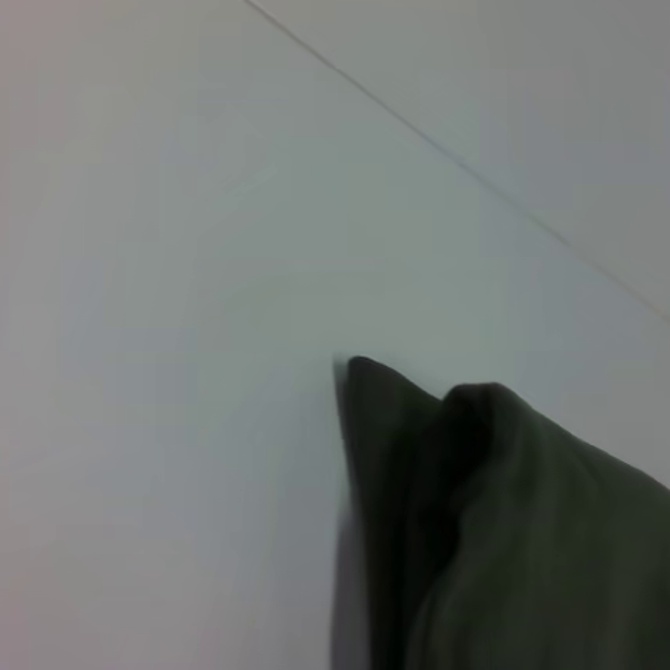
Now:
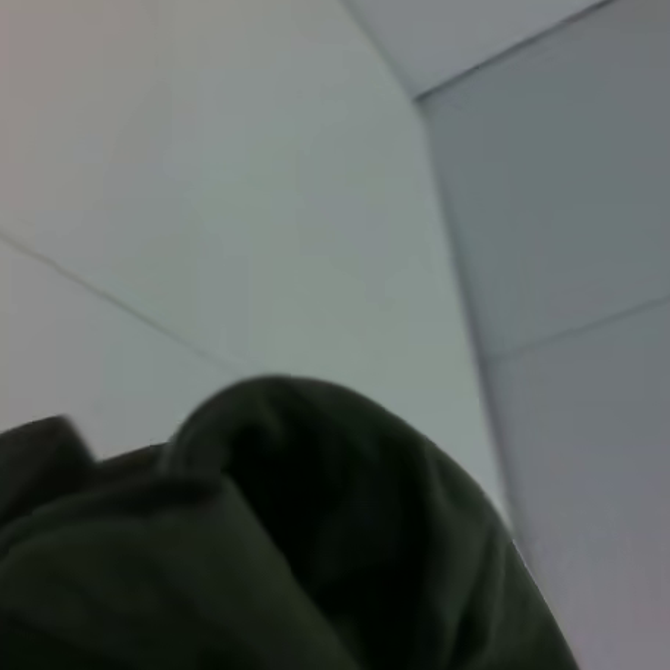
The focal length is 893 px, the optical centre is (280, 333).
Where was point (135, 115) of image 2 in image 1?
out of view
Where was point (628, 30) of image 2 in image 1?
out of view
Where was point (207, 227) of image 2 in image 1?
out of view
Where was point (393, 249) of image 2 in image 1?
out of view
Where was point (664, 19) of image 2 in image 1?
out of view
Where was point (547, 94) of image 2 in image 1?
out of view
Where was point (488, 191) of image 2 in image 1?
out of view
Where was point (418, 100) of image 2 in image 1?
out of view
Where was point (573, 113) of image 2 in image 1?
out of view
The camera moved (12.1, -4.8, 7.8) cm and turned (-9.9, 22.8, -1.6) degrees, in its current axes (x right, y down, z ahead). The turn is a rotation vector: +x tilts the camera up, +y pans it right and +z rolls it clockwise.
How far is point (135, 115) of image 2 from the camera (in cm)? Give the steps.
In image 1: out of view, so can't triangulate
Depth by eye ≈ 52.0 cm
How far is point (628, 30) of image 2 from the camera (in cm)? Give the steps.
In image 1: out of view, so can't triangulate
Depth by eye ≈ 104.4 cm
